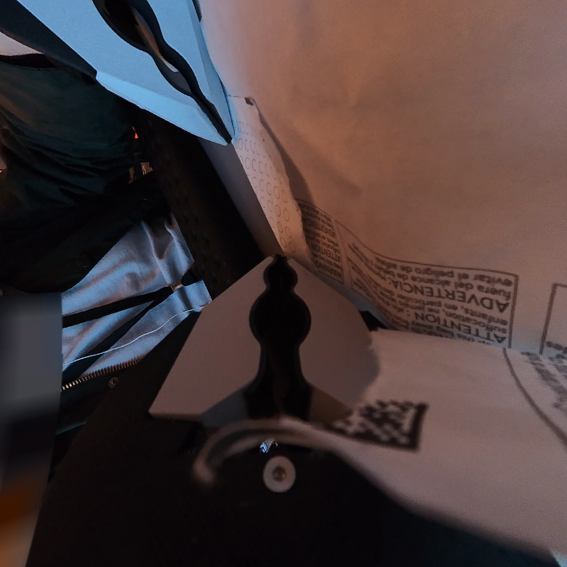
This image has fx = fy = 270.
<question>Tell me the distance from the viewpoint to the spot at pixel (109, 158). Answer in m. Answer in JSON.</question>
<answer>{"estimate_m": 0.348}</answer>
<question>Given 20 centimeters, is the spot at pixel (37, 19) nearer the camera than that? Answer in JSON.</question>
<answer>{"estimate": true}</answer>
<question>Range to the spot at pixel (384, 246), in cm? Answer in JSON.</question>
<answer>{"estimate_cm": 8.8}</answer>
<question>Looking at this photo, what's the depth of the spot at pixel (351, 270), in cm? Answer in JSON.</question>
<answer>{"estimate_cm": 10.8}</answer>
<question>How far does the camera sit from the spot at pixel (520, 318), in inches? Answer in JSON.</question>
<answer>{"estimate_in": 2.5}</answer>
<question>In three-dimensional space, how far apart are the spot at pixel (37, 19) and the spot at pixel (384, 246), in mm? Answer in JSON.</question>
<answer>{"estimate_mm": 164}</answer>
